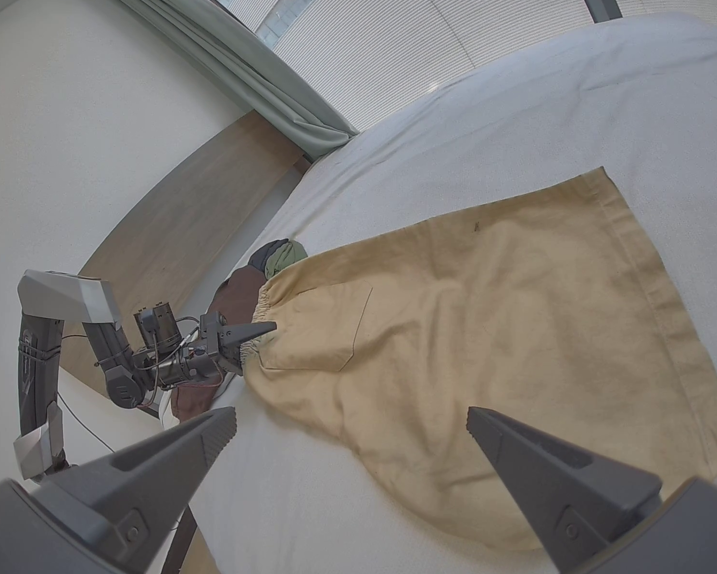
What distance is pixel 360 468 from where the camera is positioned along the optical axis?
179 mm

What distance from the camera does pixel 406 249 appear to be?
10.74 inches

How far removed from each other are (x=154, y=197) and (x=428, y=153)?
1.008m

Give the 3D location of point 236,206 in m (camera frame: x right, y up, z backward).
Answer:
(-0.548, 0.366, -1.024)

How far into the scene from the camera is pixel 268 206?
114.7 centimetres

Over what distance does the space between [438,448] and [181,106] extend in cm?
154.7

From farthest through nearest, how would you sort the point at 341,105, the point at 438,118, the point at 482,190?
the point at 341,105 → the point at 438,118 → the point at 482,190

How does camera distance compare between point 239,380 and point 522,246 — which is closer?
point 522,246

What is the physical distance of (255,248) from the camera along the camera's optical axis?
0.879 metres

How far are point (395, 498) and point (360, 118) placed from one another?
142.4cm

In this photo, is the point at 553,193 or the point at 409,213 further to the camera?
the point at 409,213

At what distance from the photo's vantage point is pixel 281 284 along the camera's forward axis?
372 millimetres

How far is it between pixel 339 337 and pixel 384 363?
6.1 cm

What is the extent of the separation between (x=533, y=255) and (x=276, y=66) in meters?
1.342

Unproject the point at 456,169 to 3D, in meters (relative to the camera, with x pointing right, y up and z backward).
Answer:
(0.154, 0.183, -0.355)

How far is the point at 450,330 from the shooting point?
0.198m

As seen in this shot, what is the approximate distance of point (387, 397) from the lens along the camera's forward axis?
197mm

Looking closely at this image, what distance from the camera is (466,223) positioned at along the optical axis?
23.4 cm

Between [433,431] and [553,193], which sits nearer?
[433,431]

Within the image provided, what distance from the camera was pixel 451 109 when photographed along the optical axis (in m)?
0.550

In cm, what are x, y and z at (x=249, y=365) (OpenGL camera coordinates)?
(-15.0, -10.9, -31.8)

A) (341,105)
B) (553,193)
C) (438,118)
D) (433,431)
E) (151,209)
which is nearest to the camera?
(433,431)

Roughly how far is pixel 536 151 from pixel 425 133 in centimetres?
35.6
